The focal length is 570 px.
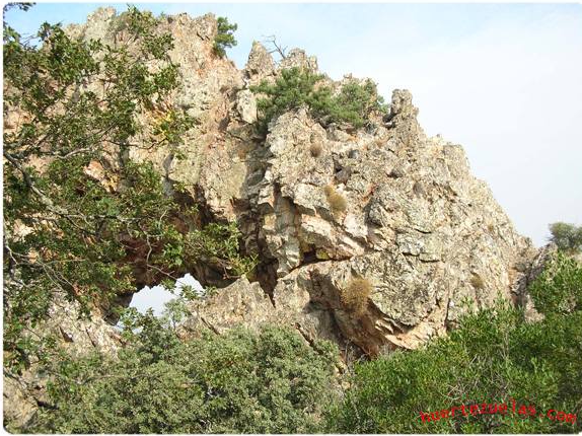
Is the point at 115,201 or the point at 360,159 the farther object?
the point at 360,159

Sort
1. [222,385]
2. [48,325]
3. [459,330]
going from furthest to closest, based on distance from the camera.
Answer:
[48,325] → [222,385] → [459,330]

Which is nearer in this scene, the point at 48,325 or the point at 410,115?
the point at 48,325

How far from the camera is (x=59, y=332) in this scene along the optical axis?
2389cm

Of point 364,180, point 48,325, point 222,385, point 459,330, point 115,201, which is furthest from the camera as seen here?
point 364,180

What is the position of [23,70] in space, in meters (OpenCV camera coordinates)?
(-5.42, -3.00, 11.58)

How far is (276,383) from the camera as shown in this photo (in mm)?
18601

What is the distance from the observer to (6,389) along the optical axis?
18.3 meters

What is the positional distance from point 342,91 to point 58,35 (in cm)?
2560

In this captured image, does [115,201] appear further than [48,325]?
No

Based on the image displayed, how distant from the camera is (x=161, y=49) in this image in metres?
13.2

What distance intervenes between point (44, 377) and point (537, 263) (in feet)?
79.5

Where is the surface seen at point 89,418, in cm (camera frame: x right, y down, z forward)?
(-570, 567, 1618)

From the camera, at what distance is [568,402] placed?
39.2ft

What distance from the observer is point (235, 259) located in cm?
1181

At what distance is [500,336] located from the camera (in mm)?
14064

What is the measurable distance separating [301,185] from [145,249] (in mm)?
9456

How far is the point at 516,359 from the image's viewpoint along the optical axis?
45.7 feet

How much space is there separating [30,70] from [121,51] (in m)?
2.13

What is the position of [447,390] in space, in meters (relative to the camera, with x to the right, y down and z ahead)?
(3.78, 4.17, 13.73)

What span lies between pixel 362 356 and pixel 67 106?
17500 millimetres

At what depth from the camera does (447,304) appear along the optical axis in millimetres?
25393

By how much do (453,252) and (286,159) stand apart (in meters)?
9.41
